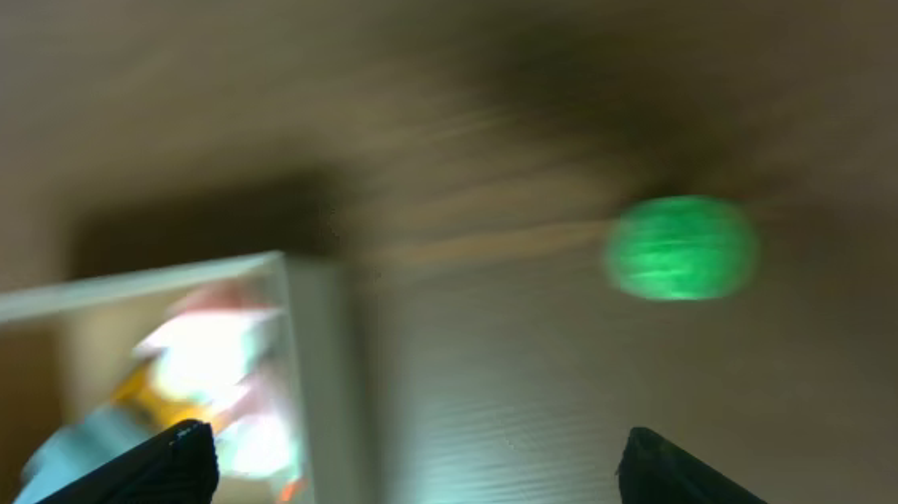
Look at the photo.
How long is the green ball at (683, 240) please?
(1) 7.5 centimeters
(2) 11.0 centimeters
1
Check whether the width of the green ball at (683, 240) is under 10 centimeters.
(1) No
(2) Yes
2
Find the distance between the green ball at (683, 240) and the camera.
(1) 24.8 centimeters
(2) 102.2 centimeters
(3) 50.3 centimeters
1
